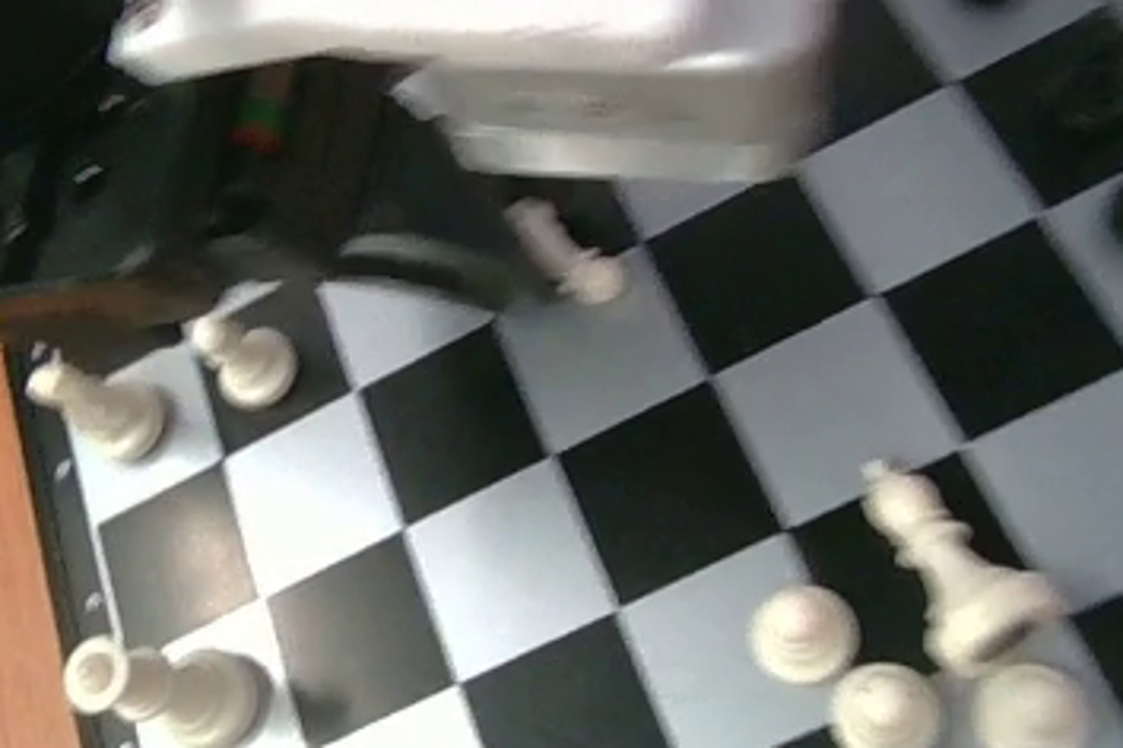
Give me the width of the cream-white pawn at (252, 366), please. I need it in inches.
My estimate is 0.7 inches.
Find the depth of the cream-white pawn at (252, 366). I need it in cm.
It's 24.9 centimeters away.
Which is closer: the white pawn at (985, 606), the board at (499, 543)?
The white pawn is closest.
